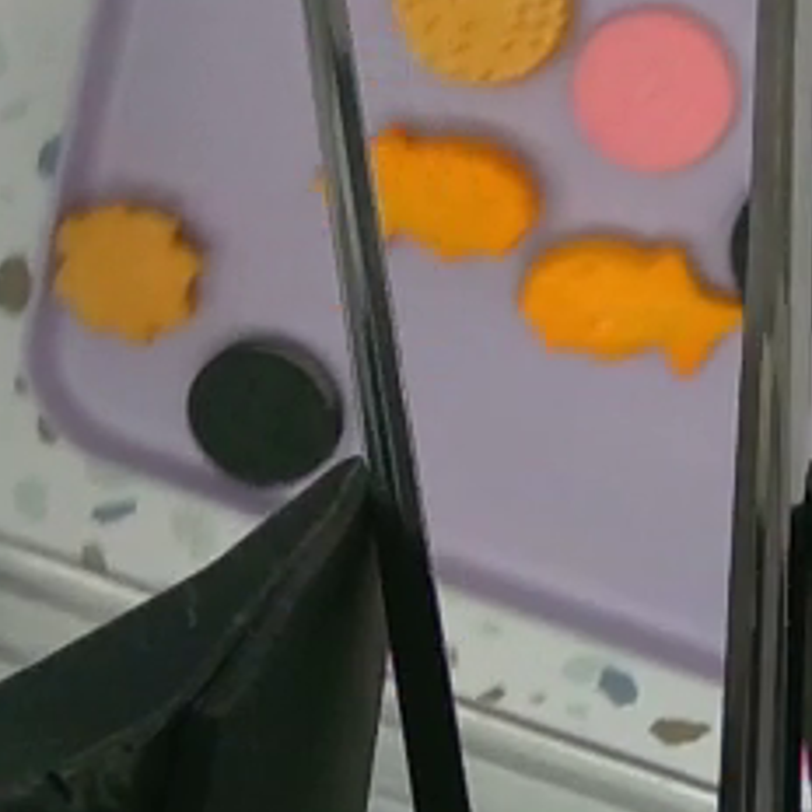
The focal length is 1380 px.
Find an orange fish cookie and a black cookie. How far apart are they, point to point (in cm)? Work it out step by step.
Orange fish cookie: at (600, 295), depth ≈ 38.3 cm
Black cookie: at (267, 400), depth ≈ 41.0 cm
Gap in the image plane ≈ 10.4 cm
Depth gap = 41.0 − 38.3 = 2.7 cm
Straight-line distance = √(gap in the image plane² + depth gap²) = √(10.4² + 2.7²) = 10.7 cm
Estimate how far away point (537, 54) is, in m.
0.364
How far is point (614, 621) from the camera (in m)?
0.439
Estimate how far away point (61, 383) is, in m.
0.426
